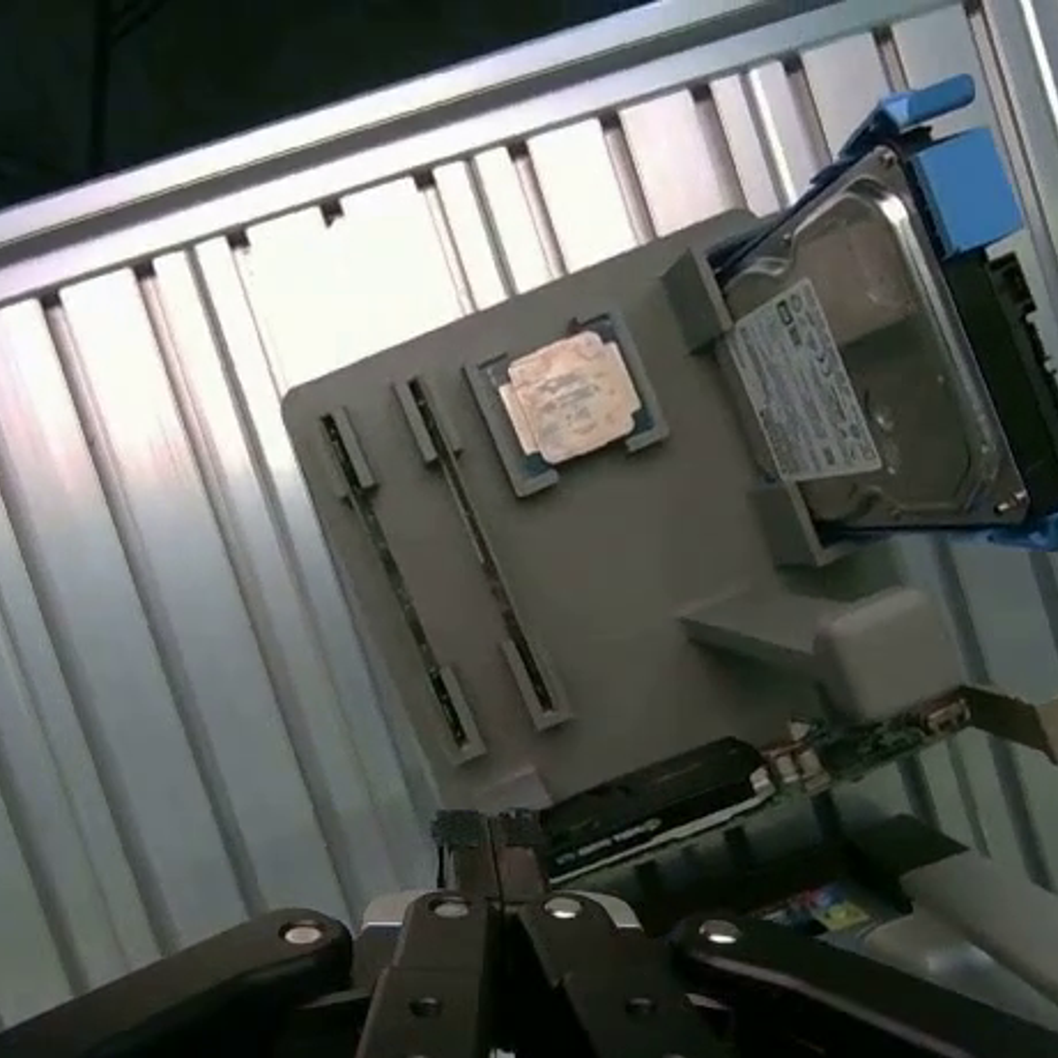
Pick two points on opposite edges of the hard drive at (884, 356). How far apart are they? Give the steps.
Actual size: about 10.1 cm
Opposite edges: (821, 190), (949, 525)
Size in pixels = sqrt((949 - 821)^2 + (525 - 190)^2) = 359 px
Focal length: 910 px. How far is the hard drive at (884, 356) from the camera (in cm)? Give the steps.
Depth = focal length * actual size / size in pixels = 910 * 10.1 / 359 = 25.6 cm
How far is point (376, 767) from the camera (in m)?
0.372
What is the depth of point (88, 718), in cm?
36.9
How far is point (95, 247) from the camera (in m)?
0.365
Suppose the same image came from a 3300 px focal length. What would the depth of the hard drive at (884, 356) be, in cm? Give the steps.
Depth = focal length * actual size / size in pixels = 3300 * 10.1 / 359 = 92.8 cm
